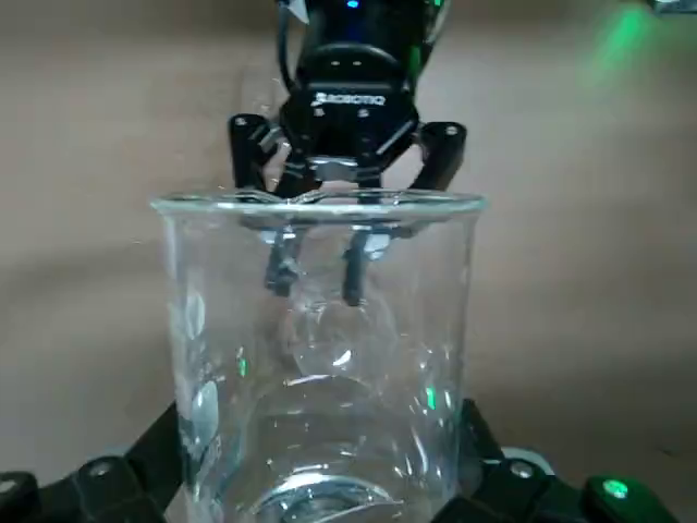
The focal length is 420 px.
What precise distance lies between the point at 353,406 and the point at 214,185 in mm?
327

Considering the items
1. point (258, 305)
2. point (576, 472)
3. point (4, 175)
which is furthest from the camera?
point (4, 175)

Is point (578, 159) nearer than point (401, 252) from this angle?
No

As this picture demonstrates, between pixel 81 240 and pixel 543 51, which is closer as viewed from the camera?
pixel 81 240

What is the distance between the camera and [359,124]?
0.227 metres

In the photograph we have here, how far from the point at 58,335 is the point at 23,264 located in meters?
0.085

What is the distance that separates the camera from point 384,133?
8.89 inches

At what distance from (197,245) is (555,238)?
0.395 metres

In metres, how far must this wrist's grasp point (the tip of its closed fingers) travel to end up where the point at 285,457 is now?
0.036

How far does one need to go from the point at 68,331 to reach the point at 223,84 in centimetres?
32.8

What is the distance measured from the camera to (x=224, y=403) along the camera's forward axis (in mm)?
173

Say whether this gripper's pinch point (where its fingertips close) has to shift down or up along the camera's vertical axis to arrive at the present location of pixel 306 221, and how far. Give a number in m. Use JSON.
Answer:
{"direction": "up", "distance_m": 0.069}

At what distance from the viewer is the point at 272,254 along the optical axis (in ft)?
0.559

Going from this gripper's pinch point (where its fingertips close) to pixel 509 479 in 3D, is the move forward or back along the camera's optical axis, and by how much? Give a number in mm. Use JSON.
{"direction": "back", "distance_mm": 63}

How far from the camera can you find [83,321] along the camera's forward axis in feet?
1.216

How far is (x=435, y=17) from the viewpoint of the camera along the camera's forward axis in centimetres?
26.5

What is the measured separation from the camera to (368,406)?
195mm

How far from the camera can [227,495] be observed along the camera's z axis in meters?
0.158

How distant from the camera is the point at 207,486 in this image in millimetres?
156

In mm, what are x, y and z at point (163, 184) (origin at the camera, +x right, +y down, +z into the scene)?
(-195, -87, 441)

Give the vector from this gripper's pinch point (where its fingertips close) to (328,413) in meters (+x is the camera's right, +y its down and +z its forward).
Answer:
(-0.001, 0.014, 0.030)

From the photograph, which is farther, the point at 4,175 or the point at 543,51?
the point at 543,51

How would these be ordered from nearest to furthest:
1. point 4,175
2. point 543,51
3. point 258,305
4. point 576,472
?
point 258,305 → point 576,472 → point 4,175 → point 543,51

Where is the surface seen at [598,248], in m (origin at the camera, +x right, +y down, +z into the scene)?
(0.259, -0.019, 0.439)

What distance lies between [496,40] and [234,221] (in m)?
0.575

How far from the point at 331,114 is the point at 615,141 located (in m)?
0.444

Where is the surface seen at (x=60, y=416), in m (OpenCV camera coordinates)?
(-0.232, 0.120, 0.335)
